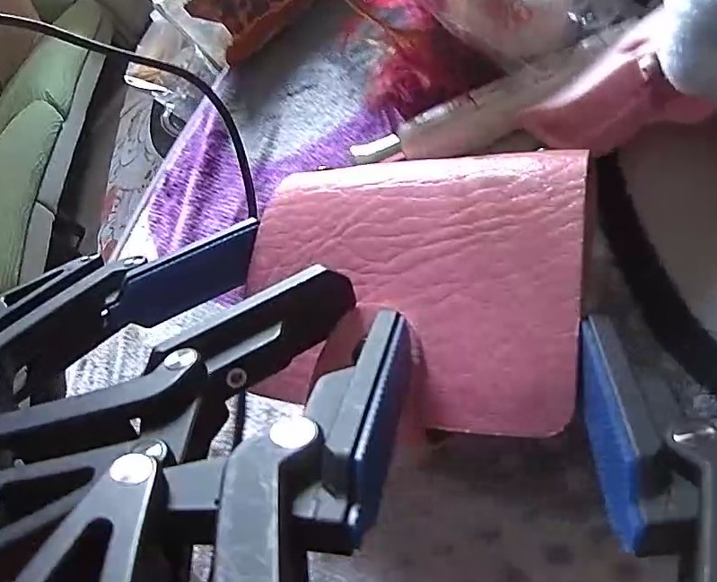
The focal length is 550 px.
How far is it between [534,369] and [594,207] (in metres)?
0.05

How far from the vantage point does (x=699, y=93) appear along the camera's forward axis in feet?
0.33

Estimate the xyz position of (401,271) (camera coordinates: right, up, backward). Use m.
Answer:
(0.011, 0.005, -0.138)

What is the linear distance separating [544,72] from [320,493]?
0.447 ft

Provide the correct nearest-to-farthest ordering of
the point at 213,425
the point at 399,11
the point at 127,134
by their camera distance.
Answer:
the point at 213,425
the point at 399,11
the point at 127,134

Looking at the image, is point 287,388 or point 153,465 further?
point 287,388

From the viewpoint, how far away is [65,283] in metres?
0.17

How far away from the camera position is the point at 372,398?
9.4 cm

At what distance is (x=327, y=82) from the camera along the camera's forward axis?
24.9 cm

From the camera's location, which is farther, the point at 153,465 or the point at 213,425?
the point at 213,425

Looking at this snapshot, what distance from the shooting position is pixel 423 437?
135 mm

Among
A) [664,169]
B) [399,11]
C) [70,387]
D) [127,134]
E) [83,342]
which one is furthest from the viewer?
[127,134]

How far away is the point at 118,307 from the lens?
0.517ft

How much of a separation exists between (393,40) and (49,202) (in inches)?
67.33

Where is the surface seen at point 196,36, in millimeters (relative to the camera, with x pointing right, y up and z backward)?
(-230, 318, -651)

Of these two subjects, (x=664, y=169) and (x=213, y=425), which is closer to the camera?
(x=213, y=425)

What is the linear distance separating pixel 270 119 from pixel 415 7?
10.9 centimetres

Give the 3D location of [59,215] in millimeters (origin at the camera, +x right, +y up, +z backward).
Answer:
(-999, 192, -1617)

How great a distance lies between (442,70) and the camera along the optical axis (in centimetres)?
17.3

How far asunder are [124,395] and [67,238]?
1773 millimetres

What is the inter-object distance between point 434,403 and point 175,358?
5.8 centimetres

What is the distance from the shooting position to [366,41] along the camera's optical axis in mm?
246

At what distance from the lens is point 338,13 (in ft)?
0.90
